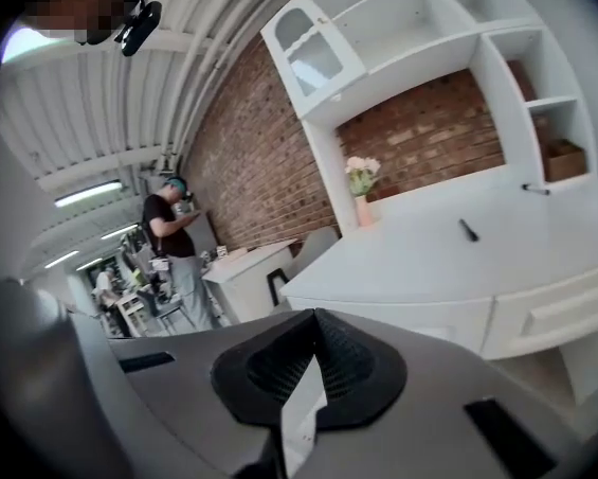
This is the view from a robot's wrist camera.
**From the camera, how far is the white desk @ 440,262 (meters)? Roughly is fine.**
0.21

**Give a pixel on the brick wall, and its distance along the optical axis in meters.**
251,140, 1.18 m

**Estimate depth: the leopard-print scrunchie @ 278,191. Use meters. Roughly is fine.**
not found

